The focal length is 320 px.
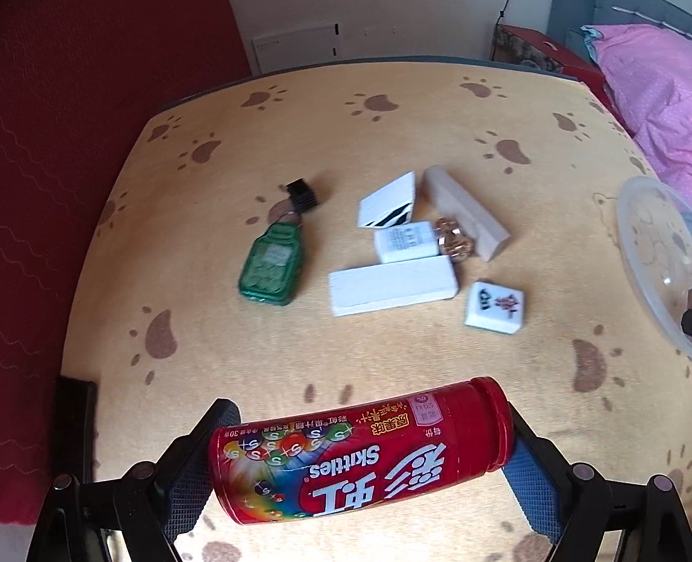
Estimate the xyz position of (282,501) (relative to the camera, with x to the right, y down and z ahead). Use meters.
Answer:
(-0.019, 0.061, 0.074)

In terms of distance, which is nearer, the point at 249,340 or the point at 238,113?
the point at 249,340

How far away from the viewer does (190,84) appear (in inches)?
28.21

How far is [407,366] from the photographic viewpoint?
217mm

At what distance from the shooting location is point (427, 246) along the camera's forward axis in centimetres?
23.5

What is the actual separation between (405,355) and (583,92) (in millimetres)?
567

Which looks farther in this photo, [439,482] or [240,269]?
[240,269]

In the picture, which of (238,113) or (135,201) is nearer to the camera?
(135,201)

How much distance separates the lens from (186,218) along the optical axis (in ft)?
1.003

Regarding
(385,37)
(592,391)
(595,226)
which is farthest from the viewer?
(385,37)

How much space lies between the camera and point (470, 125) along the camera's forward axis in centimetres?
32.8

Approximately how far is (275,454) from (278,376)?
14.9cm

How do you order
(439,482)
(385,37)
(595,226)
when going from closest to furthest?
(439,482) → (595,226) → (385,37)

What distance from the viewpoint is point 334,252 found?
26.5cm

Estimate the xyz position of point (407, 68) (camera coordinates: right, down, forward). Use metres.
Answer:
(0.086, -0.320, 0.403)

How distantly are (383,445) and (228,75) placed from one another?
4.730 feet

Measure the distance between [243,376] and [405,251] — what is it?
152 mm

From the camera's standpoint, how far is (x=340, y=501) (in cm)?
7.7

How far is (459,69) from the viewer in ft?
1.310

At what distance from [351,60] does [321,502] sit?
547mm

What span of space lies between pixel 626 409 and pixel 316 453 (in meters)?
0.262

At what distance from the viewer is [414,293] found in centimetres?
22.7

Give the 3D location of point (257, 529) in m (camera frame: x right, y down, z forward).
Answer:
(-0.066, 0.173, 0.172)
